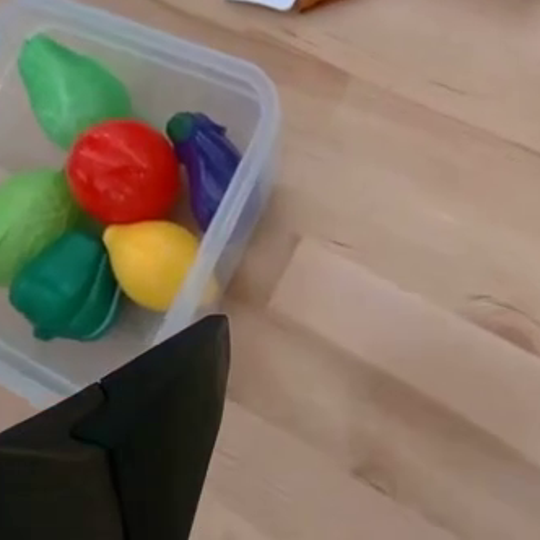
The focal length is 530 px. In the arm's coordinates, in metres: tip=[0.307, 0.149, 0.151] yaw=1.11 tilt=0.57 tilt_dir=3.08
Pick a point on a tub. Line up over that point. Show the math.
Tub: pixel (67, 191)
Where the gripper would land: (438, 338)
Offset right in the picture: about -0.185 m
Offset up in the picture: about 0.073 m
Picture right, in the arm's axes = (cos(yaw), sin(yaw)) = (cos(1.11), sin(1.11)) = (0.445, 0.896)
Picture up, in the arm's axes = (-sin(yaw), cos(yaw)) = (-0.896, 0.445)
Move = offset right * picture right + offset up * picture up = -0.185 * (0.445, 0.896) + 0.073 * (-0.896, 0.445) = (-0.148, -0.133) m
Goal = tip + move = (0.307, 0.149) + (-0.148, -0.133) = (0.159, 0.016) m
Distance to move = sqrt((-0.148)^2 + (-0.133)^2) = 0.199 m
Lined up already (within 0.02 m)? 0.199 >= 0.02, so no
